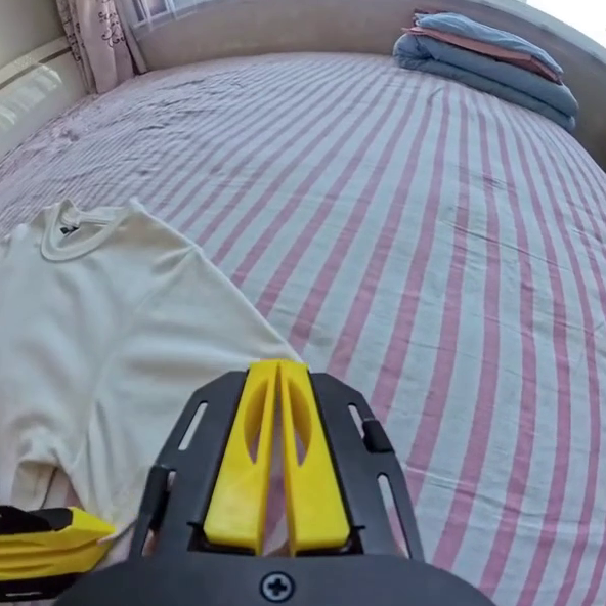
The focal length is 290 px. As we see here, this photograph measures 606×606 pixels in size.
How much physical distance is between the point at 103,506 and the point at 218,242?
0.30 meters

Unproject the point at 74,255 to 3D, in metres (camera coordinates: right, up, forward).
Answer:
(-0.342, 0.091, 0.355)

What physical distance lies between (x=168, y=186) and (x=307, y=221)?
0.873ft

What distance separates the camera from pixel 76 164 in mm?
657

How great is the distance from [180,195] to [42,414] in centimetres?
35.7

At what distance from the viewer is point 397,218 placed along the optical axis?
0.34 metres

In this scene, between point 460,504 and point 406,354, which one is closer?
point 460,504

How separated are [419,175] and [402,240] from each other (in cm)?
16.0

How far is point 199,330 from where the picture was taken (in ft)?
0.82

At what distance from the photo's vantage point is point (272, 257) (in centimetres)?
30.6

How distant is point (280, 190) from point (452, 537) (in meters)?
0.42

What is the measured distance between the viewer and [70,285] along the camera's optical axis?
0.32 meters

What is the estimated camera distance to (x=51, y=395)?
21.7cm

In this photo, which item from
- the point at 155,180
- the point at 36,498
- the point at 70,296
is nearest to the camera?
the point at 36,498

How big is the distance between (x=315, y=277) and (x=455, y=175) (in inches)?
12.12

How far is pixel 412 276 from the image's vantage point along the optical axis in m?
0.28

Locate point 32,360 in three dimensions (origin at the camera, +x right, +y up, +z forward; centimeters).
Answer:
(-33.0, -5.1, 24.8)

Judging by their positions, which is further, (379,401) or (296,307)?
(296,307)

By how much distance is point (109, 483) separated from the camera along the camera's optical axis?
0.535ft

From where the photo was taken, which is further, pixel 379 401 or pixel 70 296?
pixel 70 296

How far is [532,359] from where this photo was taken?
0.21 metres

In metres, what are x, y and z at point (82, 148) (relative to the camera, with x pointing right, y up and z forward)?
(-0.720, 0.575, 0.746)

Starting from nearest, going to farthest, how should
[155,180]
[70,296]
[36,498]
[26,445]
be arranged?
[36,498]
[26,445]
[70,296]
[155,180]
